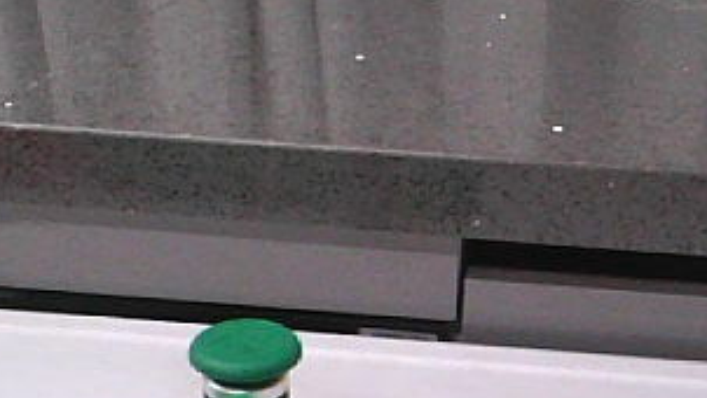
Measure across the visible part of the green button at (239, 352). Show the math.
Physical size: about 3.7 cm
Edges: (190, 352), (300, 352)
Apparent size = 300 - 190 = 110 px
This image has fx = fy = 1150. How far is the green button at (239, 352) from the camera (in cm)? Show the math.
Depth = focal length * physical size / apparent size = 1150 * 3.7 / 110 = 38.7 cm
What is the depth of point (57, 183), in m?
0.537
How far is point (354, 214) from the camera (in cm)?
52.6
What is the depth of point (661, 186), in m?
0.503
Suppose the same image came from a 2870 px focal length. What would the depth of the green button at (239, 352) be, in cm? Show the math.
Depth = focal length * physical size / apparent size = 2870 * 3.7 / 110 = 96.5 cm
